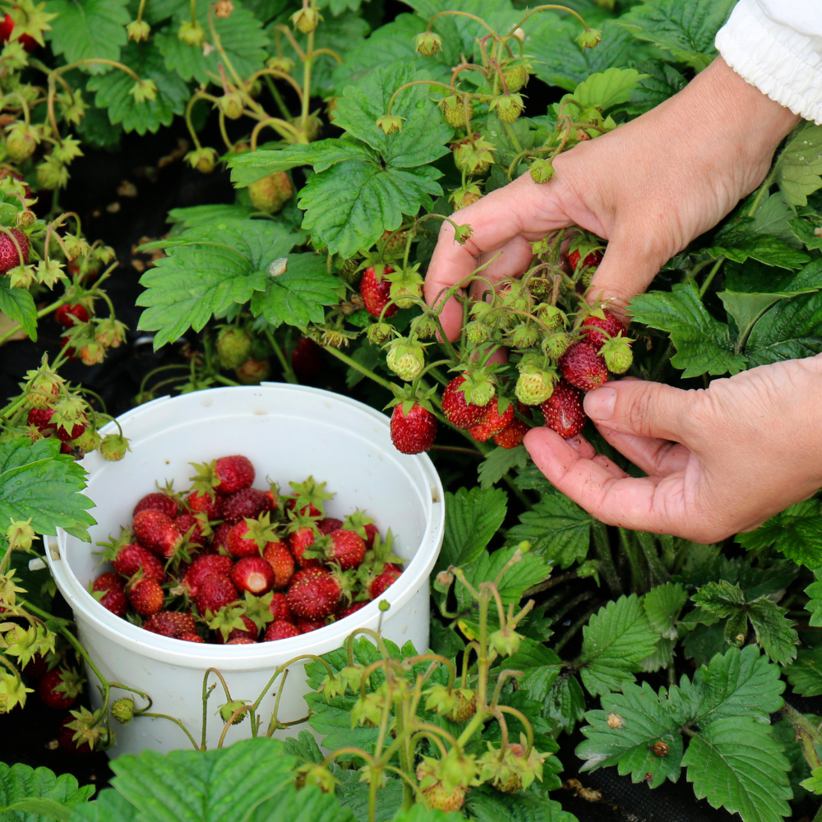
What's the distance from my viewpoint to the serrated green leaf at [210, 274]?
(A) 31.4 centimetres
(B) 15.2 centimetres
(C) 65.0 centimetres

C

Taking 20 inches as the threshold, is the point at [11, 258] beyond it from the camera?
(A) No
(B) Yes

B

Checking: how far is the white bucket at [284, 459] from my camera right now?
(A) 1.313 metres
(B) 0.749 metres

B

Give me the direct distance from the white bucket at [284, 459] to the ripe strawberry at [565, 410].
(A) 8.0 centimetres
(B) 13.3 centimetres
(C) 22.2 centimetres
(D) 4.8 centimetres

C

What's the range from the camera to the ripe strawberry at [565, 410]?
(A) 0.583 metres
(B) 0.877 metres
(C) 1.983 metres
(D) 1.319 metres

A

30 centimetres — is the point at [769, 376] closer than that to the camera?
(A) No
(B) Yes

A

